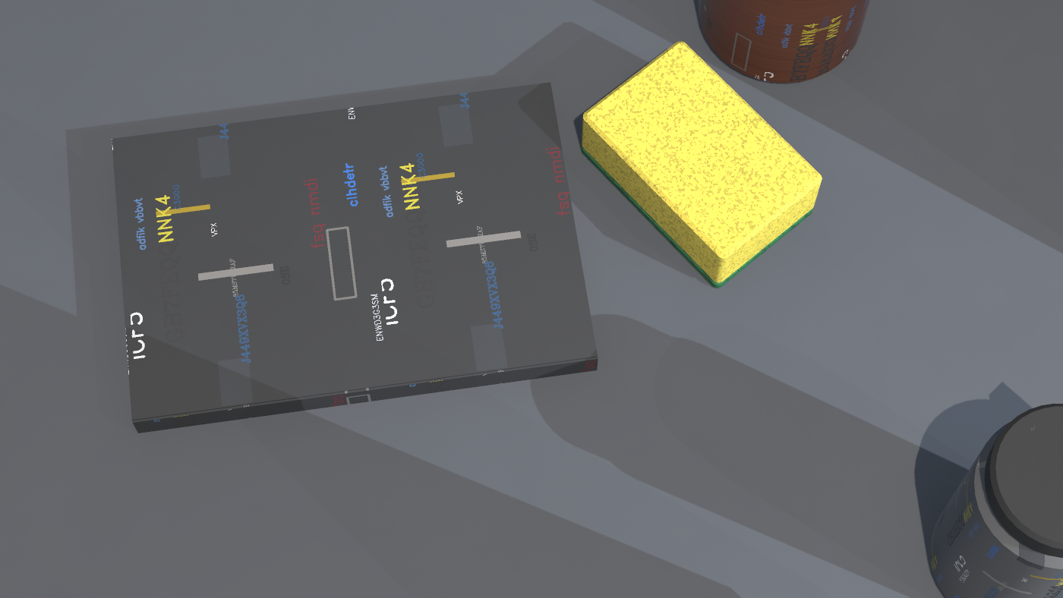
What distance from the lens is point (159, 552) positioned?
3.059 ft

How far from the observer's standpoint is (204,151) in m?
1.00

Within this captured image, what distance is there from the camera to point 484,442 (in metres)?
0.95

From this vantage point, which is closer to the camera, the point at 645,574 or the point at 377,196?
the point at 645,574

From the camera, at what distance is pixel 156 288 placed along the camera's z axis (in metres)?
0.97

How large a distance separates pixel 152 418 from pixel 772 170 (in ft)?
1.05

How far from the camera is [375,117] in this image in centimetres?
100.5

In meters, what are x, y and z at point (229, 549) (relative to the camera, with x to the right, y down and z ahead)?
(-0.141, 0.117, 0.933)

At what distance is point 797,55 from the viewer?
1.00 metres

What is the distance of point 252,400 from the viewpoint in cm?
94.5

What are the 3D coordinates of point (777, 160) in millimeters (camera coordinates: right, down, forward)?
(119, -67, 970)

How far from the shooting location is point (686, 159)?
970mm

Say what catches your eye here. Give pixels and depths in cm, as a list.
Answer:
- sponge [699,163]: 96.9 cm

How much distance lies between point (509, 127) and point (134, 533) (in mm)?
271

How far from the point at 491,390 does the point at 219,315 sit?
136mm

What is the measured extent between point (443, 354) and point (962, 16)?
33.3cm
